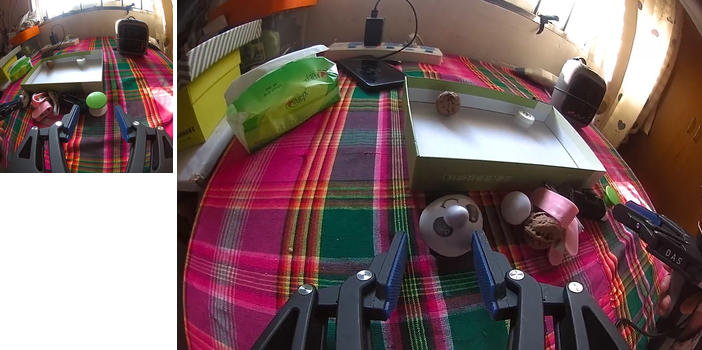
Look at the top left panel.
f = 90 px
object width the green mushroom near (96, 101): 3cm
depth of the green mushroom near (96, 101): 13cm
